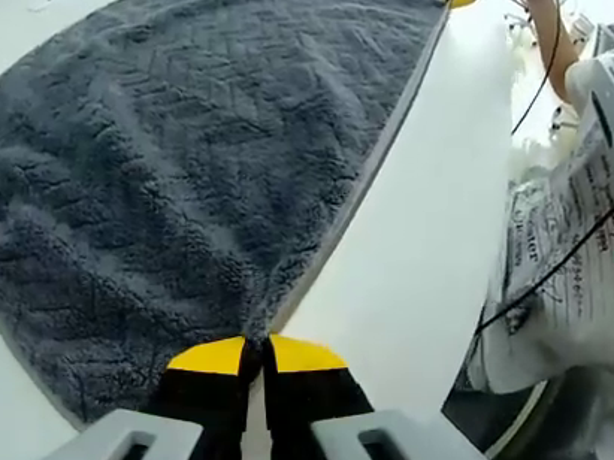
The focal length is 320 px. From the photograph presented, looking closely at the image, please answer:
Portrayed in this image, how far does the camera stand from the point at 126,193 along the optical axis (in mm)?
140

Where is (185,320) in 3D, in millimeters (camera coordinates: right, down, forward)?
(-48, 38, 119)

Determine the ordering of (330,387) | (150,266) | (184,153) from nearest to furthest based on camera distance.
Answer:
(330,387) < (150,266) < (184,153)

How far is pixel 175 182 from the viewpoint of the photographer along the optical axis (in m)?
0.15

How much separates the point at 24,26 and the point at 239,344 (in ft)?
1.51

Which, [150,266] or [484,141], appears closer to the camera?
[150,266]

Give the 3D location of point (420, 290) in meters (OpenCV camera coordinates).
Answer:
(0.057, 0.031, 0.149)

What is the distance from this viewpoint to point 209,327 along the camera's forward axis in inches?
4.71

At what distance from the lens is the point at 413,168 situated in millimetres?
183

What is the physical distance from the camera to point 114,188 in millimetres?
139

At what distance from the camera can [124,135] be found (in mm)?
152

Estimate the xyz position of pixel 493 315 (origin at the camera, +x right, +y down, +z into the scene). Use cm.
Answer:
(24.9, 11.9, 35.6)

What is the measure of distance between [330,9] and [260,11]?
0.07 meters

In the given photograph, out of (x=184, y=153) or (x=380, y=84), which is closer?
(x=184, y=153)

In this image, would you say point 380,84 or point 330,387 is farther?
point 380,84

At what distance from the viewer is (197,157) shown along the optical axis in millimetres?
158

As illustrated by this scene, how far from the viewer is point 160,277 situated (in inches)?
4.95

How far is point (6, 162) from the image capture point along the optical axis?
128 mm

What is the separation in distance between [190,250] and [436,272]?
122 mm

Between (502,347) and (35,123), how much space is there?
558 millimetres

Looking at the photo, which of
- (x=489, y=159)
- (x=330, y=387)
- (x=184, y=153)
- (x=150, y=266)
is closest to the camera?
(x=330, y=387)

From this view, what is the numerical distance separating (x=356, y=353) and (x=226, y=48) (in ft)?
0.72

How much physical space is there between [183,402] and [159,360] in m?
0.05
